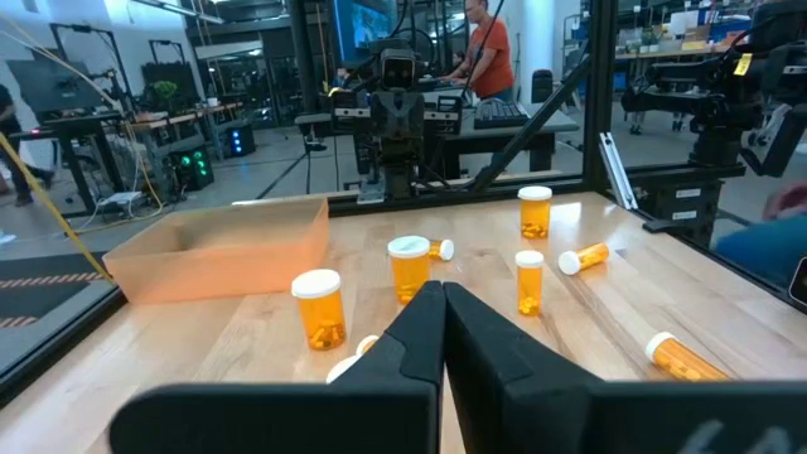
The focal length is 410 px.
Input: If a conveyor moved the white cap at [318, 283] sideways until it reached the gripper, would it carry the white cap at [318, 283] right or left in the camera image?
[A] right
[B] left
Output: A
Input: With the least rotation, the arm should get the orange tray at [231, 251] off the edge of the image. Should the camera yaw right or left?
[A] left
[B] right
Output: B
